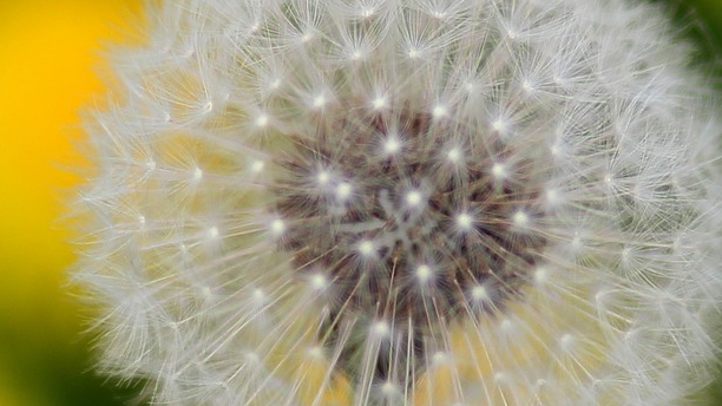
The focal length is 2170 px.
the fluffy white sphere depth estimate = 142 mm
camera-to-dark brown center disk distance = 142 mm
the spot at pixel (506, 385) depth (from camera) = 145 mm
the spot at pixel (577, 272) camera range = 146 mm
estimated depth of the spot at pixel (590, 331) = 147 mm
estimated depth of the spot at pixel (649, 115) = 146 mm
